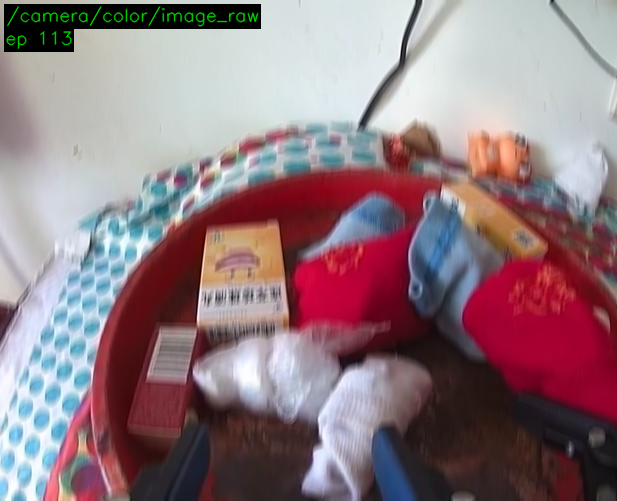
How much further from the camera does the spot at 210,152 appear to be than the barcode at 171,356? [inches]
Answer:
Roughly 12.5 inches.
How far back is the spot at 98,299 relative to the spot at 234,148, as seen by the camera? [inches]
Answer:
Roughly 2.4 inches.
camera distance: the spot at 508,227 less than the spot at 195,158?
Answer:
Yes.
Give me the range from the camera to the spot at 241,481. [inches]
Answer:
Roughly 6.0 inches.
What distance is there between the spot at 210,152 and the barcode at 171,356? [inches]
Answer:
Roughly 14.8 inches.
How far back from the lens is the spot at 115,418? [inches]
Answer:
Roughly 5.6 inches.
